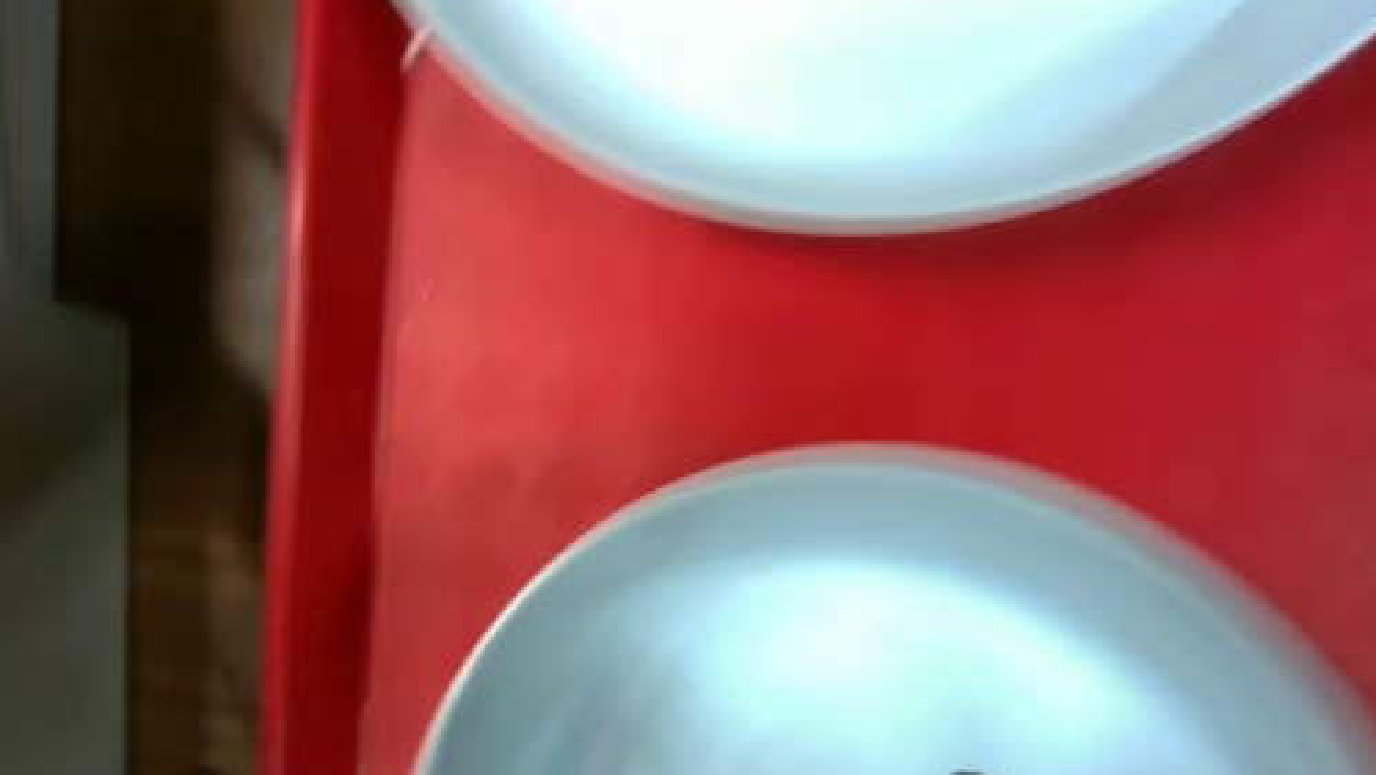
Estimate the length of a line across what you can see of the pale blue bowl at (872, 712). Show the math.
True size ≈ 14.9 cm
Opposite edges: (439, 715), (1358, 715)
Size in the image = 1358 - 439 = 919 px
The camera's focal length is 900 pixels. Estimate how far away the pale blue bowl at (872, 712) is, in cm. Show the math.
Depth = focal length · true size / size in the image = 900 · 14.9 / 919 = 14.6 cm
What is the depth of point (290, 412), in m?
0.16
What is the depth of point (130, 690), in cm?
19.4
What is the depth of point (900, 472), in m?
0.15
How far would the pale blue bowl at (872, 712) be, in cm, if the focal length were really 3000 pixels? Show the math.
Depth = focal length · true size / size in the image = 3000 · 14.9 / 919 = 48.6 cm
